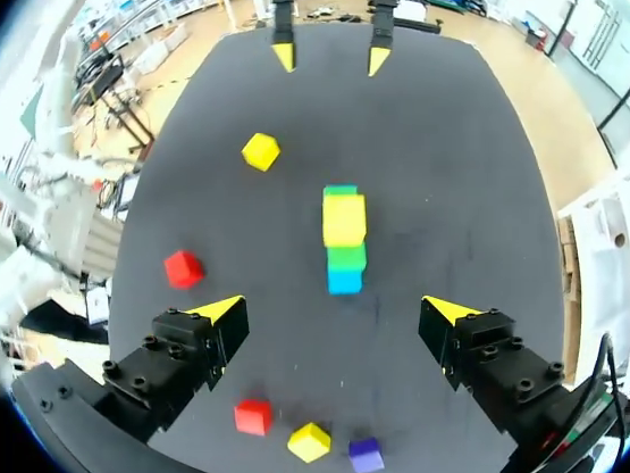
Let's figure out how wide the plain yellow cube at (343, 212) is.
3.1 cm
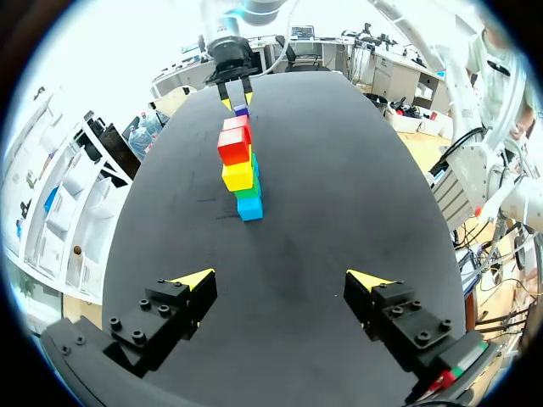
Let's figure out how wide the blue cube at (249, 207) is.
3.4 cm
